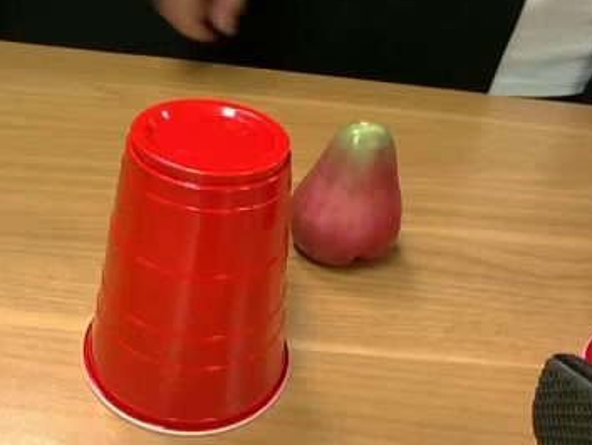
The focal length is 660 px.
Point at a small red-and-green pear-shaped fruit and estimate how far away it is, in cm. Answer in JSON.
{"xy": [347, 195], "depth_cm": 34.2}
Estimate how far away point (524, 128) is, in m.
0.561
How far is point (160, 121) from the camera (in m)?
0.251
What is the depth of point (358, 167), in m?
0.335
